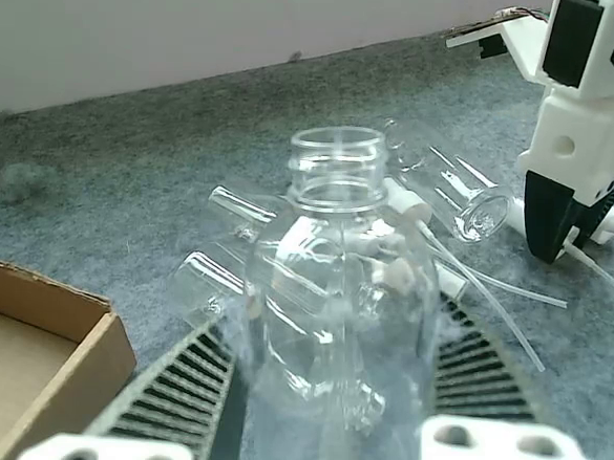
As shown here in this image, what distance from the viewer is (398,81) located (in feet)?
1.430

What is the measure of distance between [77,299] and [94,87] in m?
0.269

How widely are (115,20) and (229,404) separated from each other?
37.8 centimetres

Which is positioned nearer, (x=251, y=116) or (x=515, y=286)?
(x=515, y=286)

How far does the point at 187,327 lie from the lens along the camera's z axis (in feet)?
0.792

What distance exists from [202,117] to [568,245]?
0.282 m

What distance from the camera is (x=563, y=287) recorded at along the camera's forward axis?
261 mm

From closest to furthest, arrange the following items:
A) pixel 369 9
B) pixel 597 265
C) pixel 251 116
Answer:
pixel 597 265 < pixel 251 116 < pixel 369 9

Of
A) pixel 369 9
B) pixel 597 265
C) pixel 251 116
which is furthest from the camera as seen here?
pixel 369 9

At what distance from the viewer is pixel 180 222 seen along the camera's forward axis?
0.980 ft

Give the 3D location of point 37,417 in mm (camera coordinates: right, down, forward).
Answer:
(-94, 65, 164)

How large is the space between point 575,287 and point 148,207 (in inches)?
10.16

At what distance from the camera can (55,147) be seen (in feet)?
1.178

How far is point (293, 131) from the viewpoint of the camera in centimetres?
37.7

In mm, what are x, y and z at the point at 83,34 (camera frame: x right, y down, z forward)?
(-180, -158, 379)

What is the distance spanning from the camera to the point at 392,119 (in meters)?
0.389

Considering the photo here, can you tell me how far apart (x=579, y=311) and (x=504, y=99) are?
0.749 ft

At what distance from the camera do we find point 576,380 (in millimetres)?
221

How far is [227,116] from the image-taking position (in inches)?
15.45

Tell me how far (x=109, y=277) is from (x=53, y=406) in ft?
0.344

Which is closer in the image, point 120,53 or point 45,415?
point 45,415

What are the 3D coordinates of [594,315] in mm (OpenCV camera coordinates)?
(148, 44, 247)
